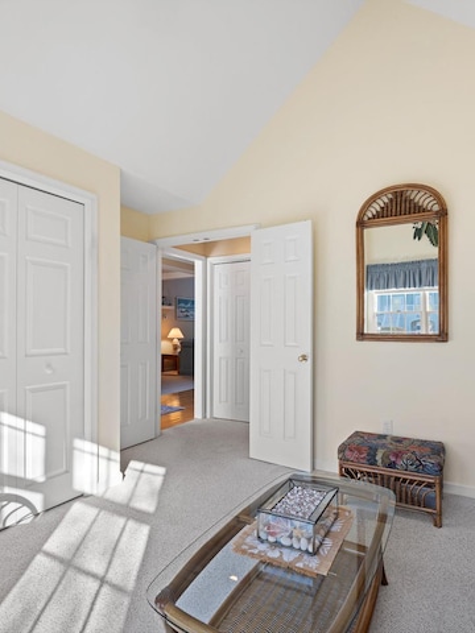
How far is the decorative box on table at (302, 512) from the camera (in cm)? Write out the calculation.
Edges: (258, 508), (330, 528)
Physical size ≈ 29.6 cm
Apparent size = √((330 - 258)² + (528 - 508)²) = 75 px
Focal length ≈ 400 px
Distance = focal length · physical size / apparent size = 400 · 29.6 / 75 = 157.9 cm
